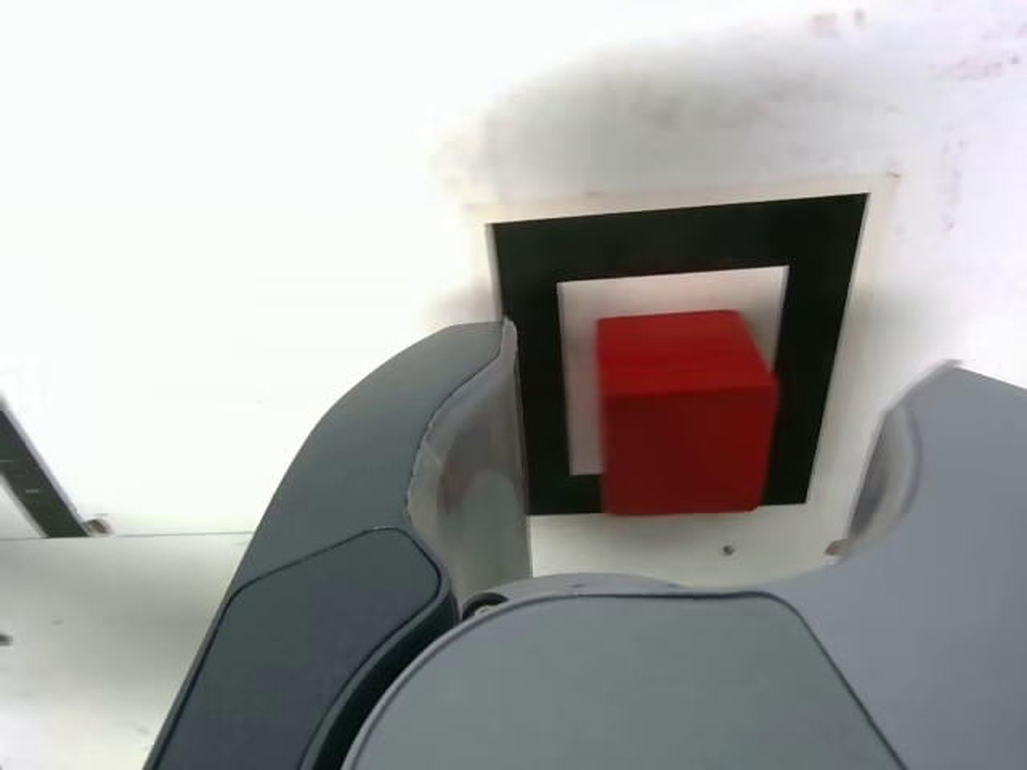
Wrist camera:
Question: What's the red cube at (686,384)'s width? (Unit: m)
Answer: About 0.041 metres.

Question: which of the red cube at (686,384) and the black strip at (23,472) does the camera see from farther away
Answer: The black strip.

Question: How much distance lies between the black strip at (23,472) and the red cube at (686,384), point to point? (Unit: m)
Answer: About 0.232 metres.

